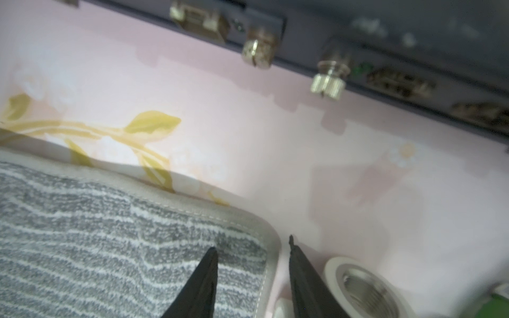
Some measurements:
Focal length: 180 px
how much distance between gripper fingers and the threaded fitting at (363, 286)
Measure in millimeters. Leave out the unit.
56
Give the along-axis distance from the fingertip plane to the dishcloth at (96, 234). Measure in millimeters. Leave out the unit.
14
Relative to the gripper, is the dishcloth at (96, 234) on the left?
Yes
